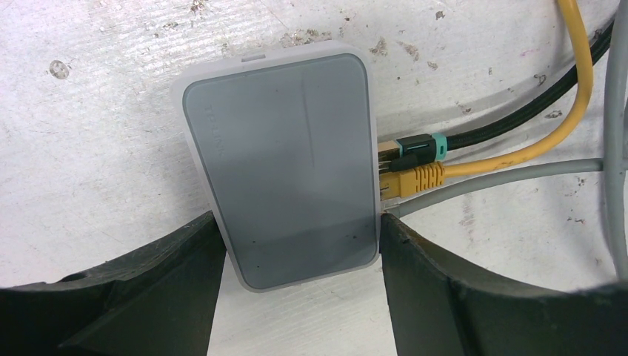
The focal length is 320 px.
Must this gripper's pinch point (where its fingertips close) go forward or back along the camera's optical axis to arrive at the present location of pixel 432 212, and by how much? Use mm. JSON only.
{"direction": "forward", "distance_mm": 36}

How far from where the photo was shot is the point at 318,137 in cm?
11.7

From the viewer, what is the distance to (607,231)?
0.22 metres

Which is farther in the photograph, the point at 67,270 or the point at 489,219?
the point at 489,219

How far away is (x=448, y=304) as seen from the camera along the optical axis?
0.227ft

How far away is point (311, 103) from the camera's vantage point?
0.11 meters

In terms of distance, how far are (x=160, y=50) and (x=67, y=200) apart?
8.0 centimetres

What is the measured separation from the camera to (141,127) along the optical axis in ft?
0.46

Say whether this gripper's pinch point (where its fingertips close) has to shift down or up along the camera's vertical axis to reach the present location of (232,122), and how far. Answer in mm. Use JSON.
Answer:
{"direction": "up", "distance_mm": 37}

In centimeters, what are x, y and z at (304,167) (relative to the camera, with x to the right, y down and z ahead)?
(-0.3, -0.6, 12.2)

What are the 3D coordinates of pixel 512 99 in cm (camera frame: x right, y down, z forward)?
(10.8, -4.5, 17.2)

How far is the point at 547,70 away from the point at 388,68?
3.64 inches

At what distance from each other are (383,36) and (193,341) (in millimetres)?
147

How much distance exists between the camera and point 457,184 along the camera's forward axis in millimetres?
181

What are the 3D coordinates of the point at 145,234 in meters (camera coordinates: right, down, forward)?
(-0.081, 0.026, 0.155)

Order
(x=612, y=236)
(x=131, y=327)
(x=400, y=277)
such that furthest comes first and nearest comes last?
(x=612, y=236), (x=400, y=277), (x=131, y=327)

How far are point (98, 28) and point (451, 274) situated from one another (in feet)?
0.50

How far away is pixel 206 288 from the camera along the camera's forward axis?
0.393 ft

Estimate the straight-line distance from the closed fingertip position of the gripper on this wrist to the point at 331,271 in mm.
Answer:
29

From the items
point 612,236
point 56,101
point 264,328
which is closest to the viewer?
point 56,101

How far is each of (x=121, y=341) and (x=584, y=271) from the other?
0.946 ft

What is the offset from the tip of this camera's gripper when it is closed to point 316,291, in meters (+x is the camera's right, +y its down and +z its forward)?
(0.008, 0.047, 0.037)

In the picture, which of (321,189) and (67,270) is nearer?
(321,189)

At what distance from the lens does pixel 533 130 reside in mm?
181

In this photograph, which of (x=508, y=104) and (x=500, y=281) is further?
(x=508, y=104)

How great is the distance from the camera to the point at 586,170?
195 millimetres

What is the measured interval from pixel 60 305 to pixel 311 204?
0.09 meters
